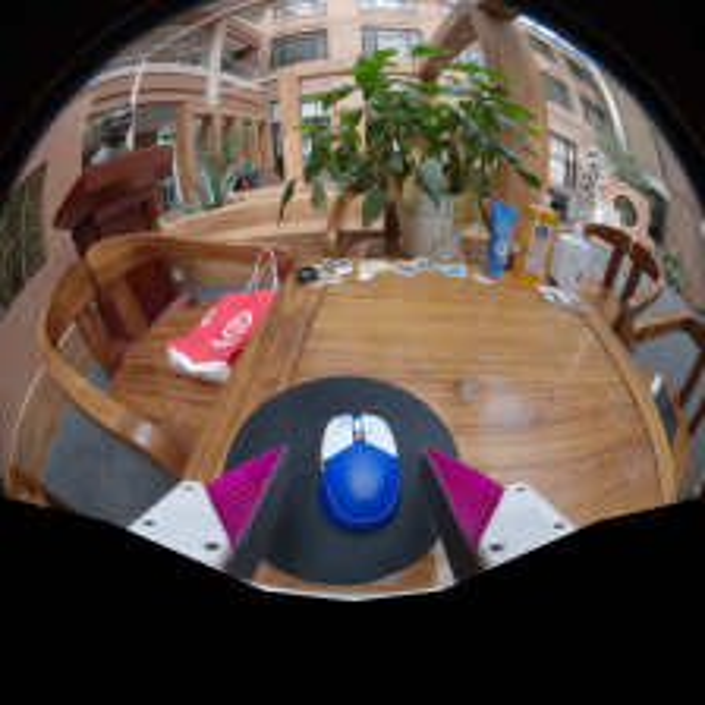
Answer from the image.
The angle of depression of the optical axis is 41°.
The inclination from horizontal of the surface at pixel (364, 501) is 30°.
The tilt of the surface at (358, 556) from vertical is 89°.
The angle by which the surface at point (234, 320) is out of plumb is 71°.
